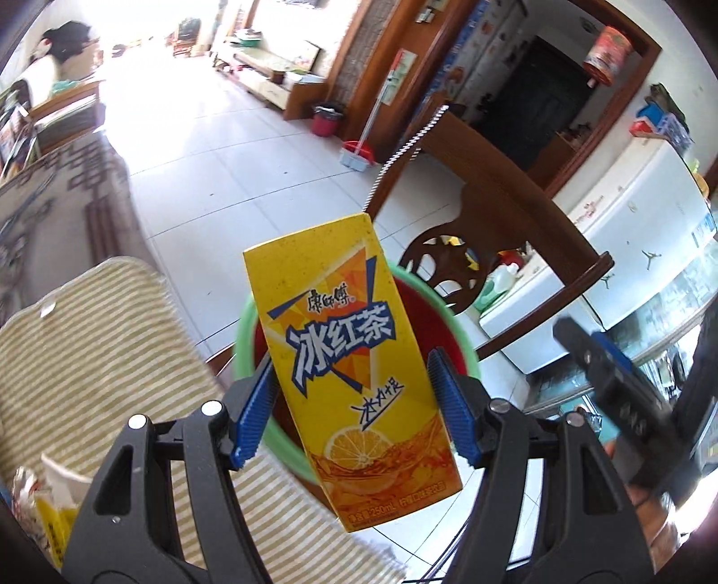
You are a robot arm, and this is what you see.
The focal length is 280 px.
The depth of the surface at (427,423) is 0.09 m.
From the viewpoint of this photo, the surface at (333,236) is 0.11 m away.
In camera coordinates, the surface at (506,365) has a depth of 1.41 m.
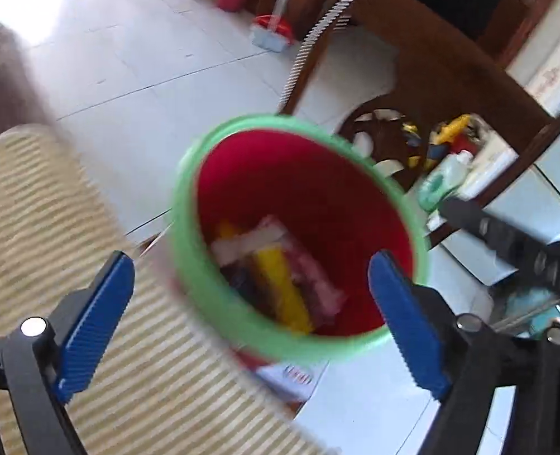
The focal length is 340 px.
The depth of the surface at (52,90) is 1.17 m.
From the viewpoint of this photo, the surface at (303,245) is 0.45 m away.
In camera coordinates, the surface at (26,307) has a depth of 0.21 m.
